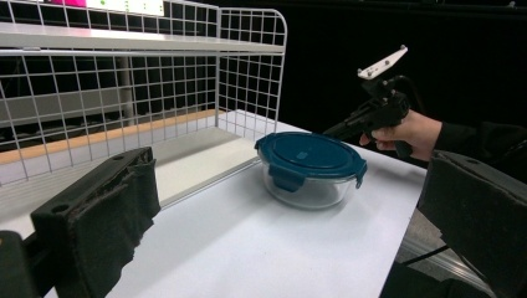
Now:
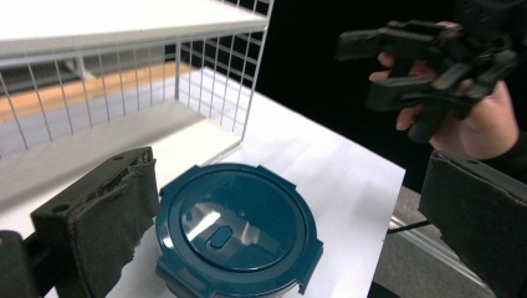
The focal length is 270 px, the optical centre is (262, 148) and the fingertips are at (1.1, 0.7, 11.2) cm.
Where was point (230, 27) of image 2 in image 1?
[252, 49]
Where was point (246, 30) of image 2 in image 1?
[267, 53]
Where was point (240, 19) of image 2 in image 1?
[261, 44]
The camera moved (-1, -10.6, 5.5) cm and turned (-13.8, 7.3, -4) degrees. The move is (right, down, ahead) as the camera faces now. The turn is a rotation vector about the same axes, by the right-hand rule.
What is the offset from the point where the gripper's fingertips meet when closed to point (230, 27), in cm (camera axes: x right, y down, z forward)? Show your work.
Same point in image 1: (252, 49)
Lens distortion: small
Without the rotation = (252, 49) rotated by (13.8, -7.3, 4) degrees = (224, -37)
Disparity in y = -37 - 27 = -64 px
Pixels from centre = -37 - 148 = -185 px
Depth = (focal length * move down - pixels from centre * move ahead) / disparity = (270 * (-10.6) - (-185) * 5.5) / (-64) = (-2862 - (-1017.5)) / (-64) = -1844.5 / (-64) = 28.8 cm
Right of the camera = (x - centre x) * depth / focal length = (230 - 262) * 28.8 / 270 = -3.4 cm
Down from the camera = (y - centre y) * depth / focal length = (27 - 148) * 28.8 / 270 = -12.9 cm
From the fingertips = (right, down, depth) - fingertips = (-3.4, -12.9, 28.8) - (1.1, 0.7, 11.2) = (-4.5, -13.6, 17.6) cm
Is that point where the fingertips would close? no
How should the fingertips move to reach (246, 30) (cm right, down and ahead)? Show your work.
Same point in image 1: (267, 53)
Lens distortion: small
Without the rotation = (267, 53) rotated by (13.8, -7.3, 4) degrees = (241, -30)
Disparity in y = -30 - 30 = -60 px
Pixels from centre = -30 - 148 = -178 px
Depth = (focal length * move down - pixels from centre * move ahead) / disparity = (270 * (-10.6) - (-178) * 5.5) / (-60) = (-2862 - (-979)) / (-60) = -1883 / (-60) = 31.4 cm
Right of the camera = (x - centre x) * depth / focal length = (246 - 262) * 31.4 / 270 = -1.9 cm
Down from the camera = (y - centre y) * depth / focal length = (30 - 148) * 31.4 / 270 = -13.7 cm
From the fingertips = (right, down, depth) - fingertips = (-1.9, -13.7, 31.4) - (1.1, 0.7, 11.2) = (-3.0, -14.4, 20.2) cm
Is that point where the fingertips would close? no
